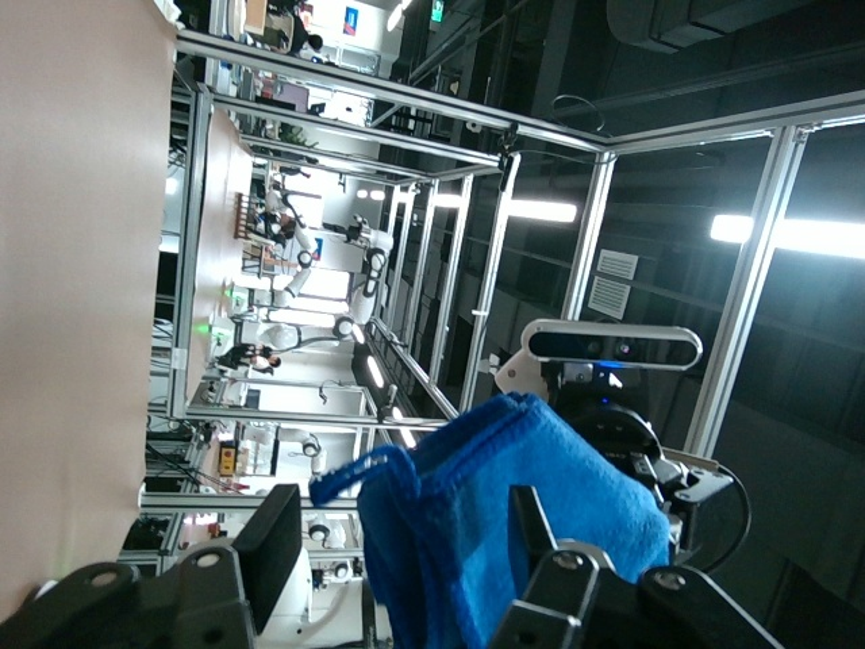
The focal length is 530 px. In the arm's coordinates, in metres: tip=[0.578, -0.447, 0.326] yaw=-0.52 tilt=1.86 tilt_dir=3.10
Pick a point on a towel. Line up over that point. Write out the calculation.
Towel: at (589, 509)
Spot straight below the gripper: (403, 528)
Error right in the image ~ -0.009 m (measured in the arm's xy plane; from this camera angle, the point appears right of the landing spot)
Error up in the image ~ -0.006 m (measured in the arm's xy plane; from this camera angle, the point appears above the landing spot)
Image right, in the arm's axes = (cos(yaw), sin(yaw)) = (cos(-0.52), sin(-0.52)) = (0.868, -0.497)
Image up, in the arm's axes = (-sin(yaw), cos(yaw)) = (0.497, 0.868)
Move = error right * image right + error up * image up = -0.009 * (0.868, -0.497) + (-0.006) * (0.497, 0.868) = (-0.011, -0.001) m
Goal = tip + move = (0.578, -0.447) + (-0.011, -0.001) = (0.567, -0.448) m
Length of the move = sqrt((-0.011)**2 + (-0.001)**2) = 0.011 m
Already lined up (within 0.02 m)? 0.011 < 0.02, so yes
